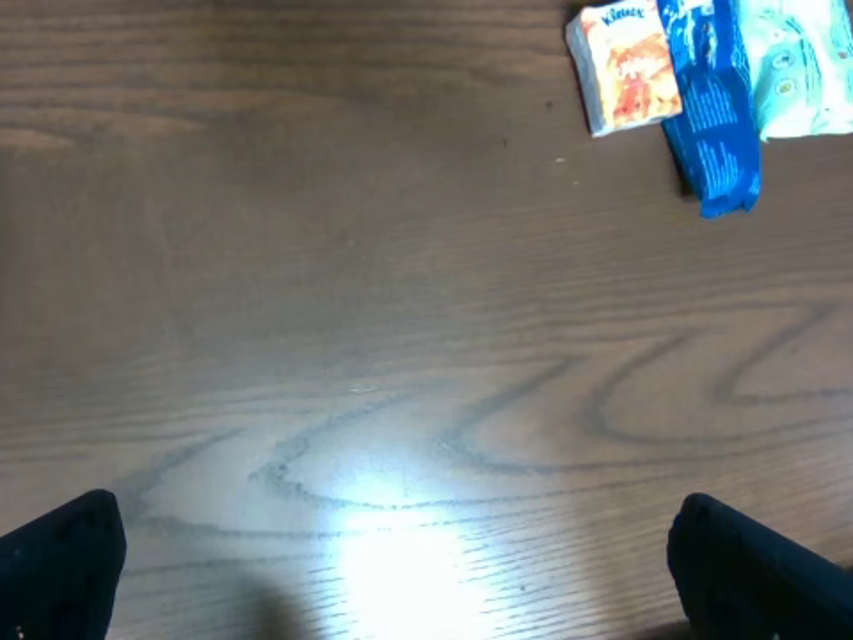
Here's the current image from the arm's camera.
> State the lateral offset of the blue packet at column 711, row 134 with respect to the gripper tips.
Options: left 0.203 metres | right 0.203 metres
right 0.203 metres
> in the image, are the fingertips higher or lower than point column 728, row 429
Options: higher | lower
lower
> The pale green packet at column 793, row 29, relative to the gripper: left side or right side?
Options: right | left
right
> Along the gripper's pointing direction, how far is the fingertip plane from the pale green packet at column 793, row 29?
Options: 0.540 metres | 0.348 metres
0.348 metres
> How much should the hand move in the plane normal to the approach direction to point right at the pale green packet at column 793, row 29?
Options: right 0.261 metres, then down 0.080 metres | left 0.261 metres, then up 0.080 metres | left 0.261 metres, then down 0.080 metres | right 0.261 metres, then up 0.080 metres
right 0.261 metres, then up 0.080 metres
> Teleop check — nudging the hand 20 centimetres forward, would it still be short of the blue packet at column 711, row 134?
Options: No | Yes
Yes
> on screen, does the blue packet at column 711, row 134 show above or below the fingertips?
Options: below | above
above
